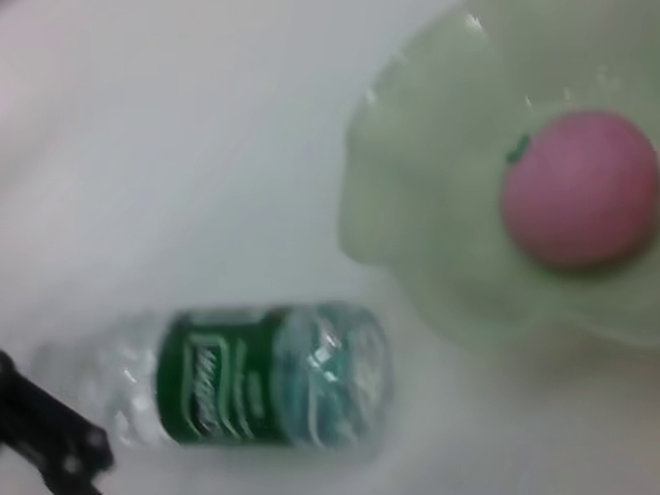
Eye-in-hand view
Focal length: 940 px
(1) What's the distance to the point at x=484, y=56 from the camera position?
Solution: The camera is 17.9 inches from the point at x=484, y=56.
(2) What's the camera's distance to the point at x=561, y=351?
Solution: I'd say 15.2 inches.
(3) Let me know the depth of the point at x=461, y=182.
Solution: Around 17.5 inches.
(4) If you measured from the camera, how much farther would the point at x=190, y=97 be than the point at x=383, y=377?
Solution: Approximately 7.5 inches.
